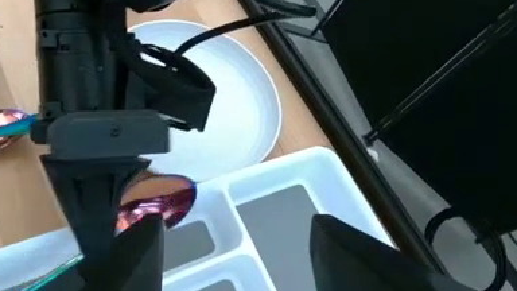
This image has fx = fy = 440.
Teleop check — nudging the hand 0.2 m forward, would it still be short of the round white plate at (237, 99)? Yes or no?

Yes

